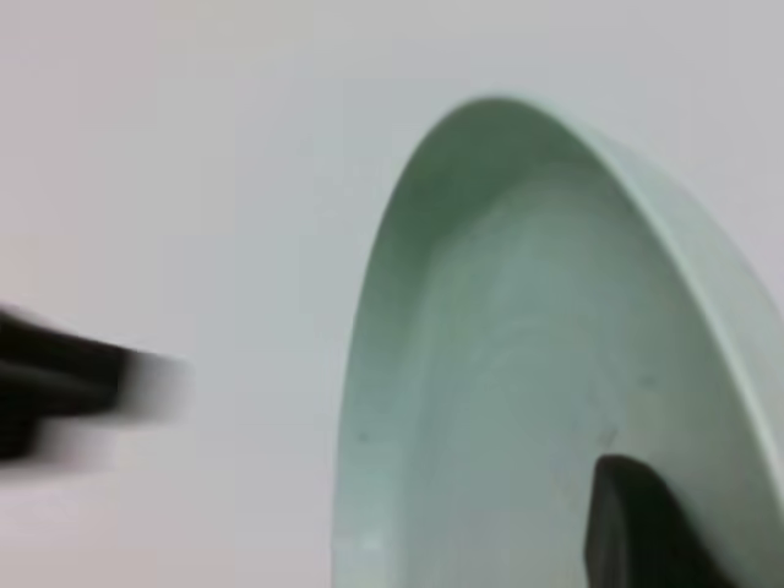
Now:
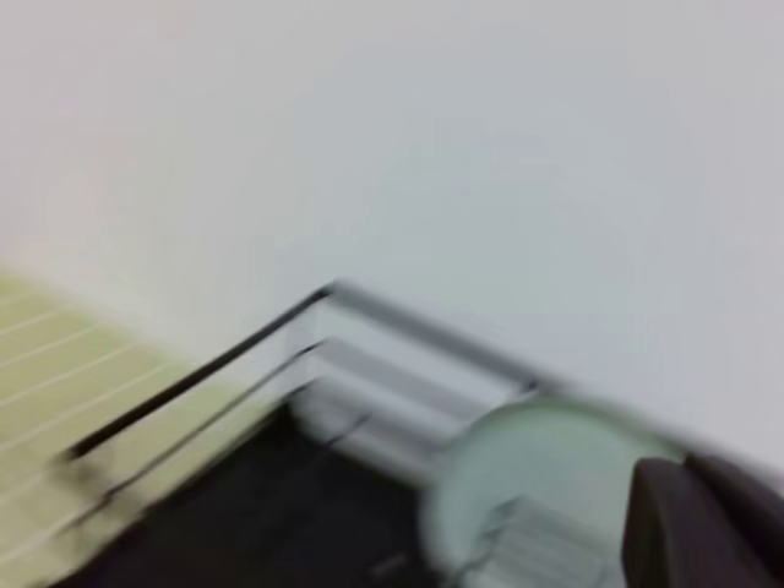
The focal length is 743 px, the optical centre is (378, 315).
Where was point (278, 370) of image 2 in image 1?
out of view
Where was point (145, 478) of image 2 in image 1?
out of view
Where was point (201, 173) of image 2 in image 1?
[242, 539]
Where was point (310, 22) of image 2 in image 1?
[308, 392]
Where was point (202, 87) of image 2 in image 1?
[228, 464]
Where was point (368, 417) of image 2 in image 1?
out of view
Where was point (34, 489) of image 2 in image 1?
out of view
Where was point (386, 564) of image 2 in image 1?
out of view
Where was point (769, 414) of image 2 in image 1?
out of view
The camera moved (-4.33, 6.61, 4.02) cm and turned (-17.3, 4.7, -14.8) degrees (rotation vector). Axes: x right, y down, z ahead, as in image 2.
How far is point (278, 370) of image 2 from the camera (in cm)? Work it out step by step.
Same point in image 1: out of view, so can't triangulate
Depth ≈ 63.6 cm
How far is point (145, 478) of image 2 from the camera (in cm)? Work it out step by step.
Same point in image 1: out of view, so can't triangulate
Depth ≈ 53.5 cm
